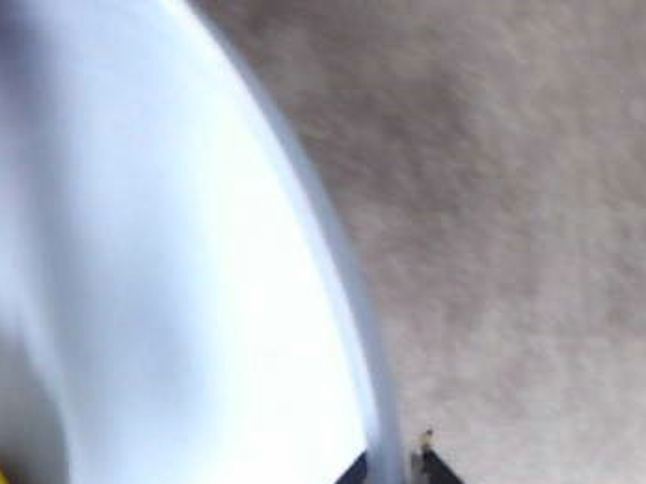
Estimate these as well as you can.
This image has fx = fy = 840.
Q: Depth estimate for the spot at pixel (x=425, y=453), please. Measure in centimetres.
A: 12.5cm
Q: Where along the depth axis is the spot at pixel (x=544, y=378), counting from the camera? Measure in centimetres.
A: 21.4cm
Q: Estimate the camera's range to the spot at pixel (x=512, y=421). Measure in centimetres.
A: 21.9cm
